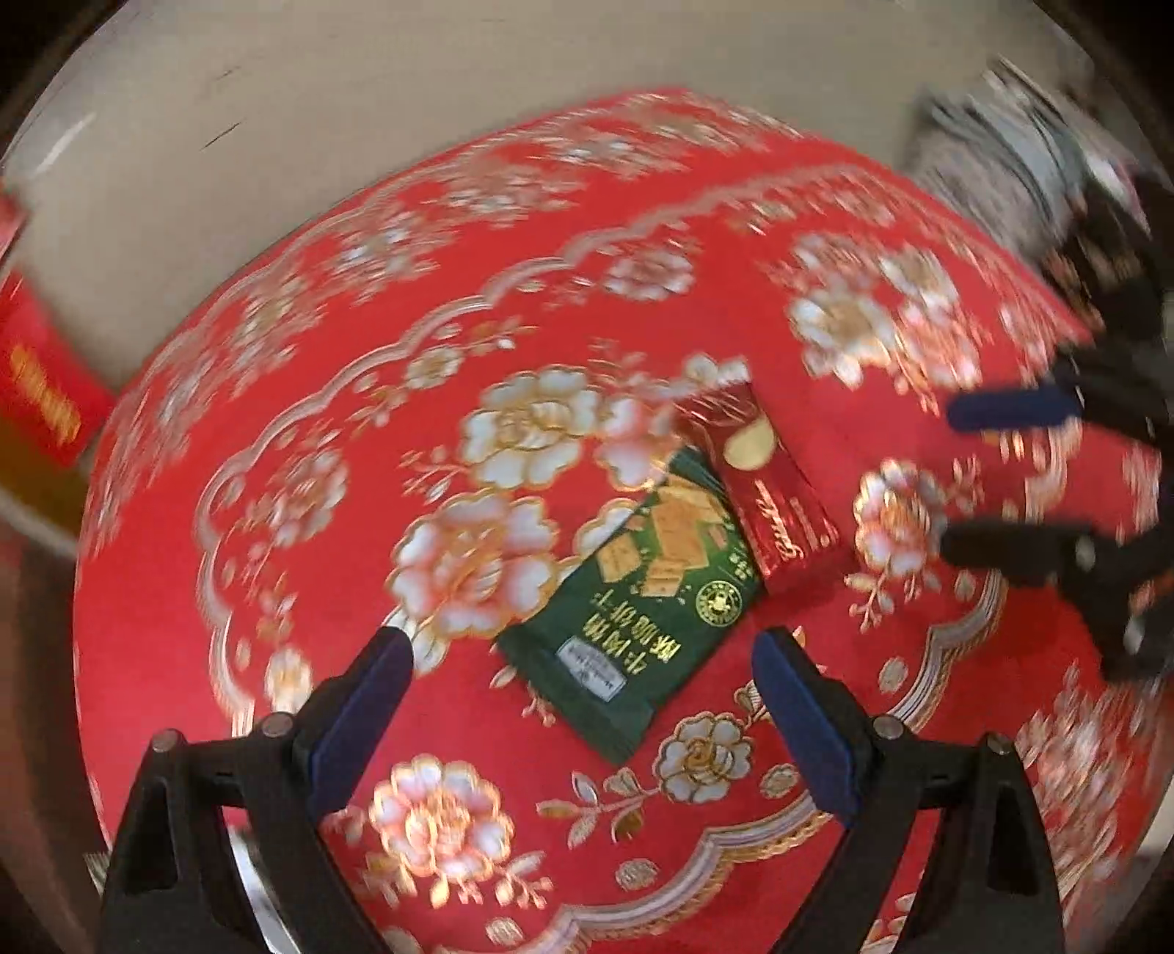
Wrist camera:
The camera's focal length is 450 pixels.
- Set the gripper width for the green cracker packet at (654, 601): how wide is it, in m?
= 0.047
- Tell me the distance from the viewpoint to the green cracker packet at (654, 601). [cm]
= 13.0
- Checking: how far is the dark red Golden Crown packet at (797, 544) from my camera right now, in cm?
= 12.7
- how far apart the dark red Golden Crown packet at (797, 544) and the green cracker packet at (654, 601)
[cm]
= 4.8
